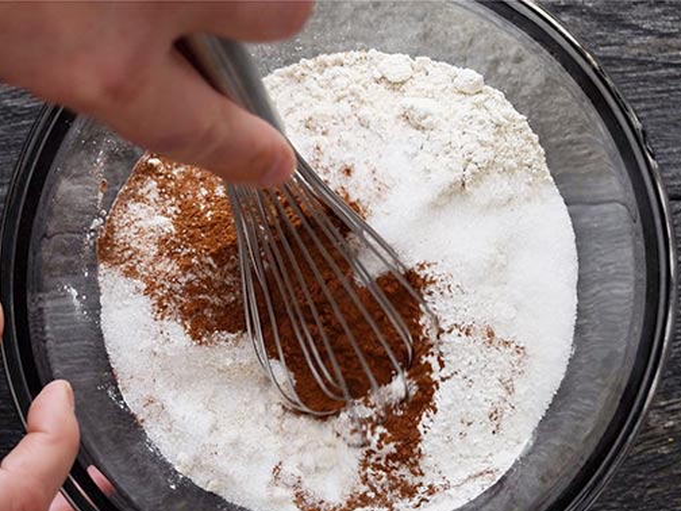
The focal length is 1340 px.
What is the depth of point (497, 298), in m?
0.524
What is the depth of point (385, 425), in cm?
53.0
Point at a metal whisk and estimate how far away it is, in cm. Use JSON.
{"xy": [310, 265], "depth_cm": 51.1}
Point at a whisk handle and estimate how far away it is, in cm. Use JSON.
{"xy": [230, 73], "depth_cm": 39.0}
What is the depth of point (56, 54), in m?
0.358
